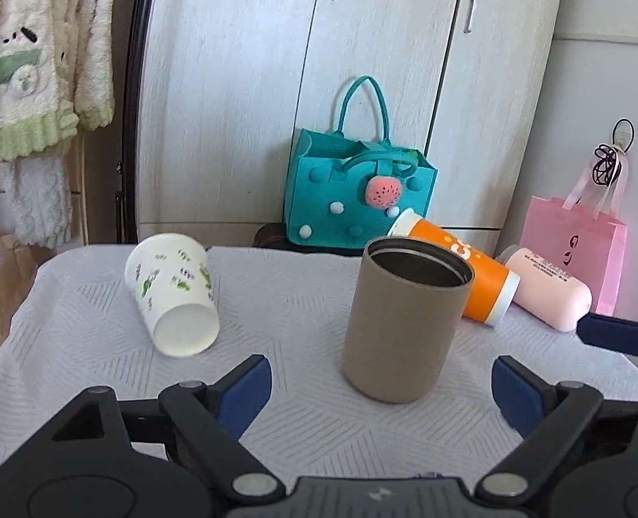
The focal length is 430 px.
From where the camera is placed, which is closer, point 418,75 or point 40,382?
point 40,382

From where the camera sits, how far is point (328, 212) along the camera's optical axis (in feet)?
2.72

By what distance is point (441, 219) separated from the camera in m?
1.14

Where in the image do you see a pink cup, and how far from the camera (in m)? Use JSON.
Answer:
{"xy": [545, 290], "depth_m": 0.401}

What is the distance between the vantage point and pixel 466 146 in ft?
3.46

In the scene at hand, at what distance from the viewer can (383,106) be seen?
90.3cm

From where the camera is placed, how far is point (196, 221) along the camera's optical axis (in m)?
0.95

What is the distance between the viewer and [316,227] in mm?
846

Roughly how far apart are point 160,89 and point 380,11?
0.51m

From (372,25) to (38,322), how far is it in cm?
87.1

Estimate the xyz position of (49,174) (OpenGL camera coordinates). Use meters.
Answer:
(-0.597, 0.183, -0.784)

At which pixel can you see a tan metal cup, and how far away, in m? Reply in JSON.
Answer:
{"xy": [403, 324], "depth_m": 0.252}

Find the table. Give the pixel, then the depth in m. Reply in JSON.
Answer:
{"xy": [85, 309], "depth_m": 0.321}

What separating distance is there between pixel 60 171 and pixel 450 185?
38.55 inches

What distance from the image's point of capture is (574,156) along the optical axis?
95.3cm

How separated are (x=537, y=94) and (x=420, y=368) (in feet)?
3.59

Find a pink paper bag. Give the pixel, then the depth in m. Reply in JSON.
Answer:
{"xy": [571, 246], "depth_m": 0.876}

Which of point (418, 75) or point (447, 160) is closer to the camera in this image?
point (418, 75)

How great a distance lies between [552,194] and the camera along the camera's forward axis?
3.396 ft

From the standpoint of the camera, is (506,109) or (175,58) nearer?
(175,58)

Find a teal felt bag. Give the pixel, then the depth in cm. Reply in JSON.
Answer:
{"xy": [358, 189], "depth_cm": 80.7}

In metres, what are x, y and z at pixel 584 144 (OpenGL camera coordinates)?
(0.677, 0.303, -0.916)

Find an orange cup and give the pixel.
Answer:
[486,283]
